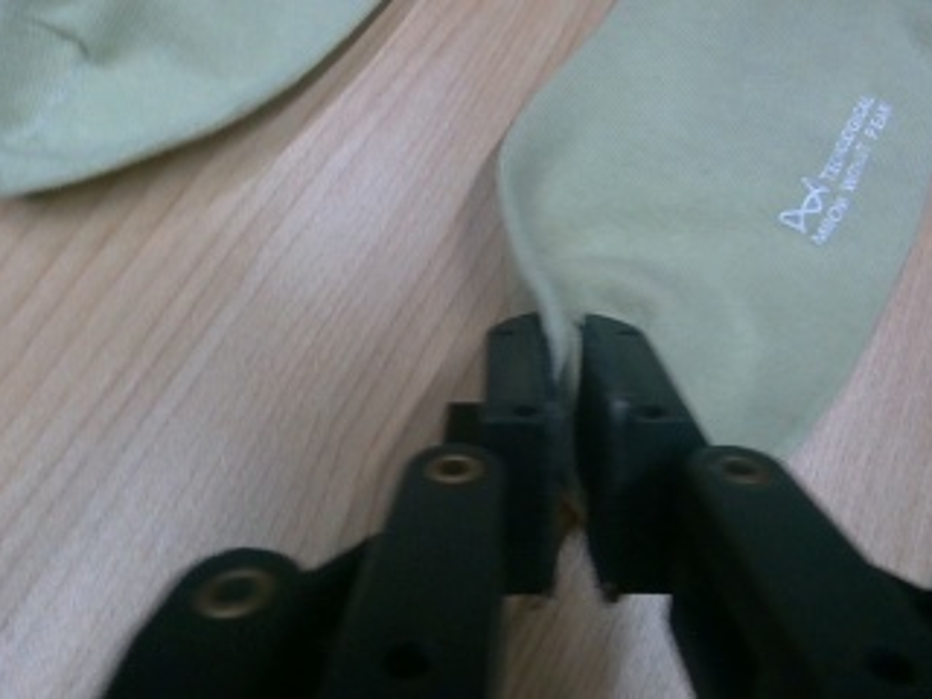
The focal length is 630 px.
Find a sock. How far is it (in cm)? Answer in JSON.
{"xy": [720, 147], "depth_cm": 11.9}
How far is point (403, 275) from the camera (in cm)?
12.0
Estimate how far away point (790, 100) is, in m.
0.125
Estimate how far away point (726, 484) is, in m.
0.068
